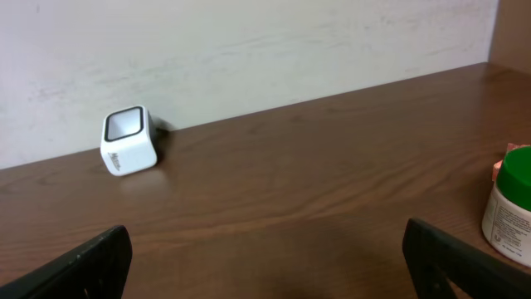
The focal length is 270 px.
Tell me the gap between the fingertips and the green cap.
Answer: 233 millimeters.
please estimate depth for the small white cube
Answer: 470 millimeters.
Lateral offset, tool tip to the small white cube?
Answer: Left by 238 millimeters.
